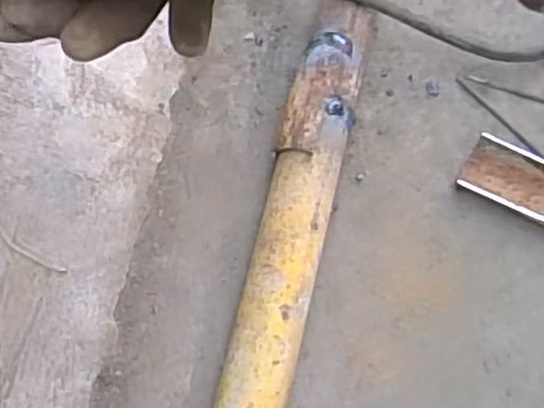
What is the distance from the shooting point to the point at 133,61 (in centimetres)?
57.7

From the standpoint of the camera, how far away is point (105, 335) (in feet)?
1.674

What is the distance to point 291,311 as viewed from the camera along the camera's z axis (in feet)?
1.588

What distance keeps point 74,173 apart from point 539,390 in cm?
38.2

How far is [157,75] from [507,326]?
34.2 cm

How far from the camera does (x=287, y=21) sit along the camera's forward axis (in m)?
0.628

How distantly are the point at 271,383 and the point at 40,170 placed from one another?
0.758 feet

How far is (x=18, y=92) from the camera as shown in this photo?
536 millimetres

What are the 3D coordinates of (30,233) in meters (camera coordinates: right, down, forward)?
(-0.173, 0.021, 0.512)

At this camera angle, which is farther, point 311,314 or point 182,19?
point 311,314

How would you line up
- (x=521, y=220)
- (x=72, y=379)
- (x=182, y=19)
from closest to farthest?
(x=182, y=19)
(x=72, y=379)
(x=521, y=220)

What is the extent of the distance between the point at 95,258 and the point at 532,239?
34.0cm

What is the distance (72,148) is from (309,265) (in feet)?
0.660

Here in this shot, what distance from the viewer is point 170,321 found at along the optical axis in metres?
0.522

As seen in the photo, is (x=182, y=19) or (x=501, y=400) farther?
(x=501, y=400)

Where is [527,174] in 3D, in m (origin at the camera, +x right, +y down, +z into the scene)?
(0.208, -0.024, 0.563)

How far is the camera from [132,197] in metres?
0.547

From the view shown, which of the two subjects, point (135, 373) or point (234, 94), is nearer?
point (135, 373)

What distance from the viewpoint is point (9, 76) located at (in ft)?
1.761

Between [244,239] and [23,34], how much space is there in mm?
262

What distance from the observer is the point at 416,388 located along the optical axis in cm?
50.6

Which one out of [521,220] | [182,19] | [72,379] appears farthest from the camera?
[521,220]

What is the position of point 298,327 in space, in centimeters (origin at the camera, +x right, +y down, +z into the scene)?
(1.8, 8.6, 48.7)
